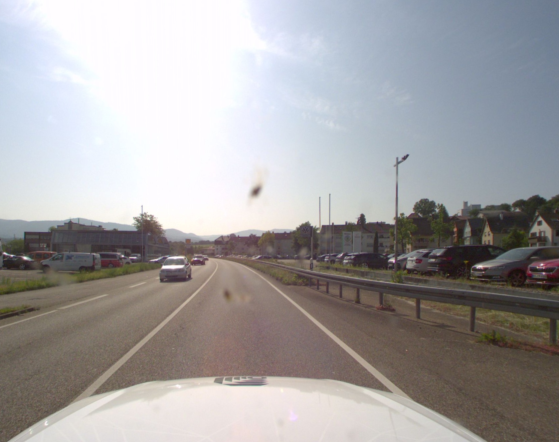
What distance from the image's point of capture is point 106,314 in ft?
26.2

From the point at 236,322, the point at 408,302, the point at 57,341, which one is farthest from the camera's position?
the point at 408,302

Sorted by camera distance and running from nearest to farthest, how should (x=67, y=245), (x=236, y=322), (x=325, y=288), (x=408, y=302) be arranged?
1. (x=236, y=322)
2. (x=408, y=302)
3. (x=325, y=288)
4. (x=67, y=245)

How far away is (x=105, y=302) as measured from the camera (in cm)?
1041

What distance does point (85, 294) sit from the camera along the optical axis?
1275cm

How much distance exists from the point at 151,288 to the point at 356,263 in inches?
737

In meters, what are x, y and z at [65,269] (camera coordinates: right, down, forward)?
(-18.75, 4.07, 25.66)

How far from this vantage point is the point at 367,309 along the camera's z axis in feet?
30.7

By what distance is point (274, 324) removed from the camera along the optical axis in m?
6.93

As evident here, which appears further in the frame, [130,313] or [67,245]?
[67,245]

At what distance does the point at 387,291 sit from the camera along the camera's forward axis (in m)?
8.78

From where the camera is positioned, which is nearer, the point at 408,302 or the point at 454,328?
the point at 454,328

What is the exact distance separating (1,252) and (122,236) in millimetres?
46258

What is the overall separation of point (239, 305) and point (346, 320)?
3.55 meters

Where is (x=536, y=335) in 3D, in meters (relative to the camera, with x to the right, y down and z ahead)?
(4.84, 2.21, 6.74)

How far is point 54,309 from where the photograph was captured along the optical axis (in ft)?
28.7

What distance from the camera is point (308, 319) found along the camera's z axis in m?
7.61

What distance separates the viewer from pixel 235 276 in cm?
2296

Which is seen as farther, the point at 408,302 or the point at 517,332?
the point at 408,302

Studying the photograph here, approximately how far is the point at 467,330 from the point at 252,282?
496 inches

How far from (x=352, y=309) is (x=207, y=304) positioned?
4.35m

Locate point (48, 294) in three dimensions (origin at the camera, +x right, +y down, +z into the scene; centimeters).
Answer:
(-1048, 322, 1309)

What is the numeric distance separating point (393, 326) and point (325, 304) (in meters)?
3.24
